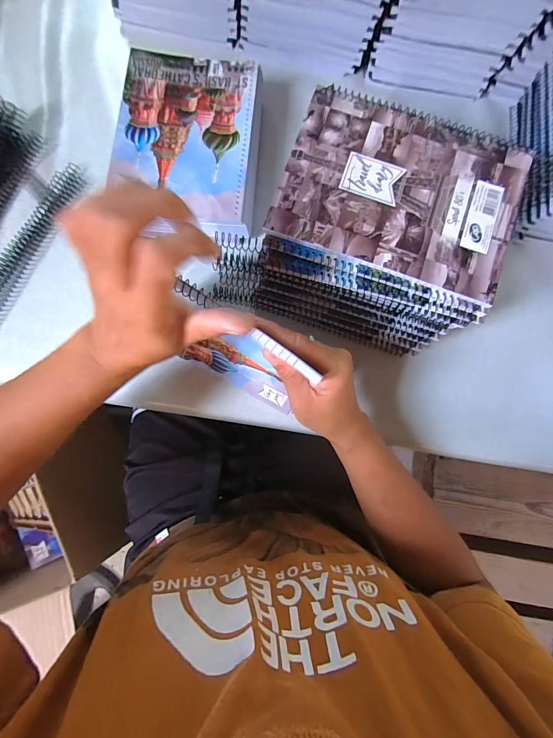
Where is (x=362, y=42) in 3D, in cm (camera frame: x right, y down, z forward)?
(10.3, -39.0, 38.5)

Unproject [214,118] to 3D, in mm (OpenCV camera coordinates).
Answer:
(-70, -280, 360)

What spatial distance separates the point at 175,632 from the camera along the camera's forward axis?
0.199 metres

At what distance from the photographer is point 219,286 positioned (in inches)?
14.13

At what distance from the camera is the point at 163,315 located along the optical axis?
0.180 meters

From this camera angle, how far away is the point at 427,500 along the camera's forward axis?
31.3 centimetres

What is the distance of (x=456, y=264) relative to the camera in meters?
0.266

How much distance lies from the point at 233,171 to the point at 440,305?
258 mm

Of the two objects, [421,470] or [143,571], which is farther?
[421,470]

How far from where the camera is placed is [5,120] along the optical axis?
372 mm

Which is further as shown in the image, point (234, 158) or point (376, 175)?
point (234, 158)

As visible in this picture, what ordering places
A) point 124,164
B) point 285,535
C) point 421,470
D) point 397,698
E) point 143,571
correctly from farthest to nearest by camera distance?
point 421,470, point 124,164, point 285,535, point 143,571, point 397,698

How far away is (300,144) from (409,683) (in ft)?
1.264

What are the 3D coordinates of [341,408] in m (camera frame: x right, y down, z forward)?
(0.053, 0.032, 0.264)

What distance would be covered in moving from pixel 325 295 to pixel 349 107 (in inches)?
6.34

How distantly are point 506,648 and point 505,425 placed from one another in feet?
0.729

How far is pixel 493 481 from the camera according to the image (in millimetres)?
966

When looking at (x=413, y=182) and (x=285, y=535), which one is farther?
(x=285, y=535)

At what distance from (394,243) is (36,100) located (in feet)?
1.591

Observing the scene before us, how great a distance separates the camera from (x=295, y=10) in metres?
0.371

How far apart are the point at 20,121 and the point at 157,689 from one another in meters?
0.555

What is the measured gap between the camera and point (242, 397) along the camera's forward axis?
0.361m

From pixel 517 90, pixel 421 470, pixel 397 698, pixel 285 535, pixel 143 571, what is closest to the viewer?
pixel 397 698
